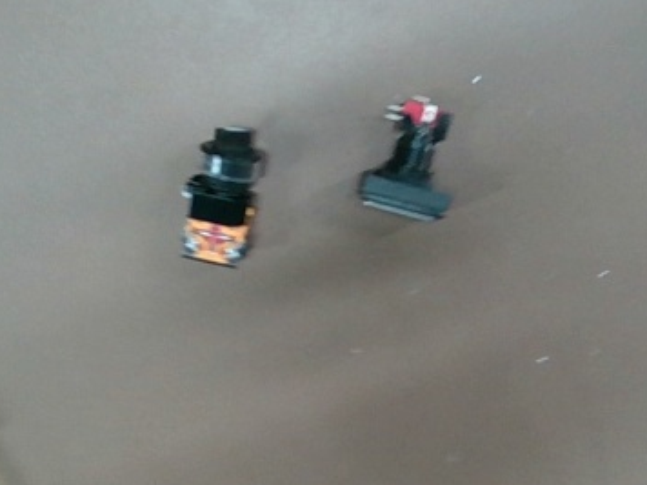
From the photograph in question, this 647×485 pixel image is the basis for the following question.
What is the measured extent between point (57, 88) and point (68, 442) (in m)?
0.236

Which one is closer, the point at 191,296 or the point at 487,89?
the point at 487,89

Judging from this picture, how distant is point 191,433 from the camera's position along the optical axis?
47.5cm

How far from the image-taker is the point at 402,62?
0.405 metres

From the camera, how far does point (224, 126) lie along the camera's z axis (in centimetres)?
41.7

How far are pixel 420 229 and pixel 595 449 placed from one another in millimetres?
201

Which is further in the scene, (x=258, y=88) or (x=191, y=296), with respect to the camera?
(x=191, y=296)

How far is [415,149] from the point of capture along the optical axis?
1.310ft

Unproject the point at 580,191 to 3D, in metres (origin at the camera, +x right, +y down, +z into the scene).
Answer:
(0.155, -0.030, 0.422)

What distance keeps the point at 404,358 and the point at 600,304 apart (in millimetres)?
130

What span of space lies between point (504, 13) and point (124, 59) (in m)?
0.215

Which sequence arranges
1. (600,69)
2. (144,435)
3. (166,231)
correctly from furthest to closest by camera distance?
(144,435) → (166,231) → (600,69)

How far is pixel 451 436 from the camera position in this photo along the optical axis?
0.470 metres

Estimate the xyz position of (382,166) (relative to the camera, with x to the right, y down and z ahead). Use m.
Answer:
(0.035, -0.044, 0.418)

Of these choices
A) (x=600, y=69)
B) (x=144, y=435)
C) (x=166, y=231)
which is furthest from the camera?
(x=144, y=435)

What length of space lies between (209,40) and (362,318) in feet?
0.622

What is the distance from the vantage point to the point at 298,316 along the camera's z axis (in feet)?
1.473

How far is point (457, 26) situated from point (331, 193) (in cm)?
11.8

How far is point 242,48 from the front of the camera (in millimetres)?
405

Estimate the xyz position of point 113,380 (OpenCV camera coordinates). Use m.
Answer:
(-0.139, 0.092, 0.465)

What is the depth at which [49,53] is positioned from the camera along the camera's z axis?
1.342 feet

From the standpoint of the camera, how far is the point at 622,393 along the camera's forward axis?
45.8 cm
